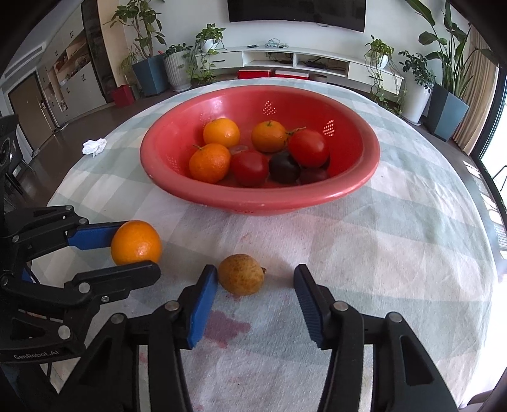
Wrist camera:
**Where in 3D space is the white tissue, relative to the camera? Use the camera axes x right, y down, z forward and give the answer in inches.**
(-10.4, -5.2, 9.4)

